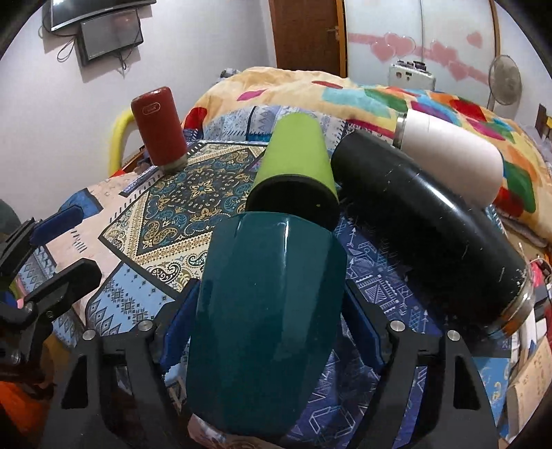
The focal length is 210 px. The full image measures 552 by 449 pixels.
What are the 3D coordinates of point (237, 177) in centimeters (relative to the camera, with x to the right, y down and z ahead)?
(-4.0, -6.3, 25.2)

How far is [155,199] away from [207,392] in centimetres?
23.7

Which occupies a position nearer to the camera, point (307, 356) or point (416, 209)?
point (307, 356)

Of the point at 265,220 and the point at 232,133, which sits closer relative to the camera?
the point at 265,220

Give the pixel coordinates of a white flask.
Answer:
(452, 152)

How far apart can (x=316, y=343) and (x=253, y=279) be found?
39 mm

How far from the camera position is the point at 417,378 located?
8.4 cm

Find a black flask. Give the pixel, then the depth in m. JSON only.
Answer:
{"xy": [431, 225], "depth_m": 0.108}

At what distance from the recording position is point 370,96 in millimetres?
465

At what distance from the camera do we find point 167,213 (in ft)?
0.72

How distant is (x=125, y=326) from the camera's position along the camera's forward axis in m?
0.13

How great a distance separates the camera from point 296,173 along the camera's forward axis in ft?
0.41

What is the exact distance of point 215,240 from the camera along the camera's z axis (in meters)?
0.10

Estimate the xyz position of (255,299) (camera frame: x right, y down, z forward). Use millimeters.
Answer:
(-6, 27, 78)

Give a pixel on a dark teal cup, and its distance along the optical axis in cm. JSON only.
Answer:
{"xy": [266, 311], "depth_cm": 7.6}

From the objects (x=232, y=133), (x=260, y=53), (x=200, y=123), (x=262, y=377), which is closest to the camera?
(x=262, y=377)

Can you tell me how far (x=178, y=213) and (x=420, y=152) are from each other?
26.2 centimetres

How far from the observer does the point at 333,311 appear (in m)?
0.09

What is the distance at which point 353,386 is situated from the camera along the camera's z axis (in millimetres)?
91

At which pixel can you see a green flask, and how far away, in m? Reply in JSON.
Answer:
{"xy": [297, 155], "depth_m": 0.145}

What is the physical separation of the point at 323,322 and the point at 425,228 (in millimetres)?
93
